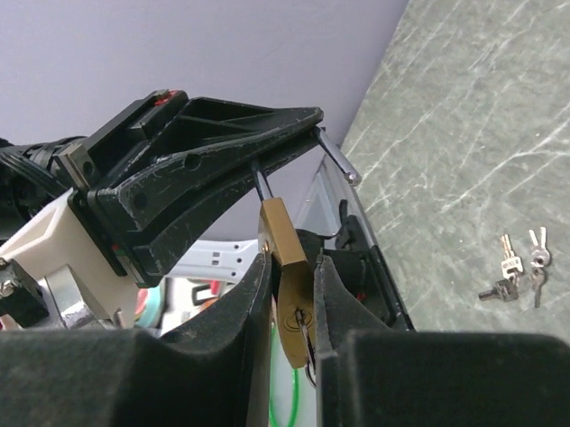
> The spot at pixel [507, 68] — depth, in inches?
Approximately 14.6 in.
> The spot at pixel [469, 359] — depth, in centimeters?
Around 3.1 cm.
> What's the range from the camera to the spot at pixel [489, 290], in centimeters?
Its depth is about 34.8 cm.
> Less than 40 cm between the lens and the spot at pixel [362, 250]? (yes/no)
No
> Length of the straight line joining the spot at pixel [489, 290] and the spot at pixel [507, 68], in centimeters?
Straight line: 22.0 cm.
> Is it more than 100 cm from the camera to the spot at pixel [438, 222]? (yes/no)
No
